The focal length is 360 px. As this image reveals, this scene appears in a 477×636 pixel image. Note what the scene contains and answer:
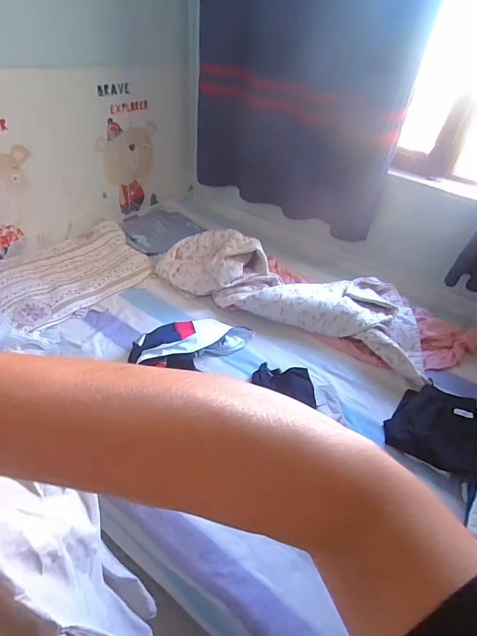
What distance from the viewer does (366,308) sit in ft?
4.369

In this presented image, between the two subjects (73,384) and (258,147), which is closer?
(73,384)

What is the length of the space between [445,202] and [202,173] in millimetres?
1243

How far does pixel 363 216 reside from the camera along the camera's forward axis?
5.277 ft

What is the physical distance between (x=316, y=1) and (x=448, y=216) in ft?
3.109

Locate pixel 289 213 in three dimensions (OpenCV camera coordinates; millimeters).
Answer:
(266, -543, 1911)

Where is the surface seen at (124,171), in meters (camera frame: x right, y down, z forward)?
(-0.571, -0.728, 1.815)

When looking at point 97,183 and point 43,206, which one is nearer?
point 43,206

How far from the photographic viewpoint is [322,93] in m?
1.557

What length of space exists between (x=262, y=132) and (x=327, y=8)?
20.51 inches

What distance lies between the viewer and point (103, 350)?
1274 millimetres

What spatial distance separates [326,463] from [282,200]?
1.896 meters

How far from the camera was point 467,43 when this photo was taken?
4.439 feet

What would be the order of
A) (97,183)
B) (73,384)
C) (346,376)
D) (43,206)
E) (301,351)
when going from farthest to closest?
(97,183) → (43,206) → (301,351) → (346,376) → (73,384)

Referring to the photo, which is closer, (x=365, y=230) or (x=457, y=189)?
(x=457, y=189)

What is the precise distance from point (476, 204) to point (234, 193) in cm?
118.3

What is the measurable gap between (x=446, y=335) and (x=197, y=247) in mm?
1061

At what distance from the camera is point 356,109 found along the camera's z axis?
147.8 centimetres

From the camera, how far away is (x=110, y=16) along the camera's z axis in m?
1.413

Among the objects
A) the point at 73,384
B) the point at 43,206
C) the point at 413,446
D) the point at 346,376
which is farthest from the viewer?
the point at 43,206

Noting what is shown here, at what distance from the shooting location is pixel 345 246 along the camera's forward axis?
5.659 feet

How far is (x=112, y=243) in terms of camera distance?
165.9 centimetres

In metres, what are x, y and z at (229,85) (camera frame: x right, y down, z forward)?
(-0.046, -1.104, 1.765)
